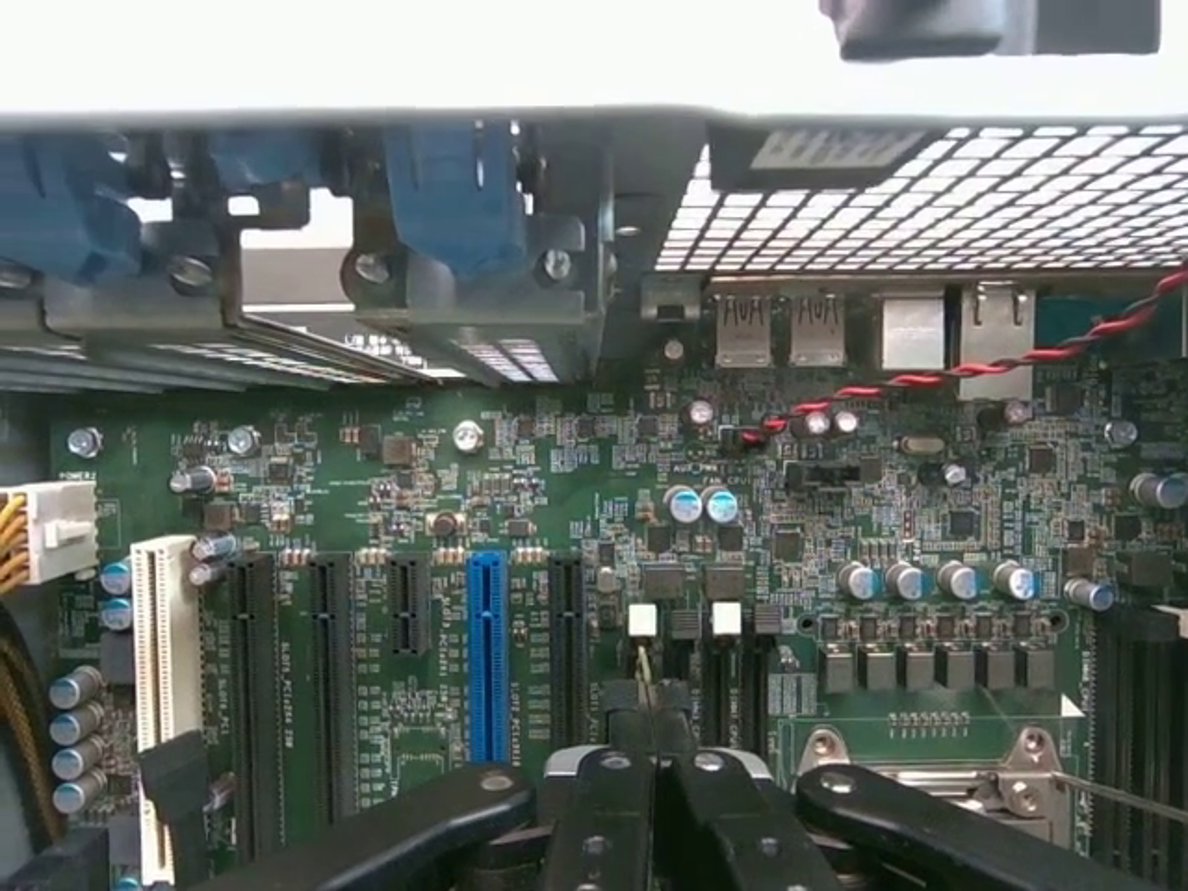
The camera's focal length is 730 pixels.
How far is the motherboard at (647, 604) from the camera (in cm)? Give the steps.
Real span ~ 29.0 cm
Edges: (62, 644), (1168, 569)
Apparent span = sqrt((1168 - 62)**2 + (644 - 569)**2) = 1109 px
Distance from the camera = focal length * real span / apparent span = 730 * 29.0 / 1109 = 19.1 cm
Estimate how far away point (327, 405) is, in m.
0.190
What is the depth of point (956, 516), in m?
0.190
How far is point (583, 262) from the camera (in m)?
0.082
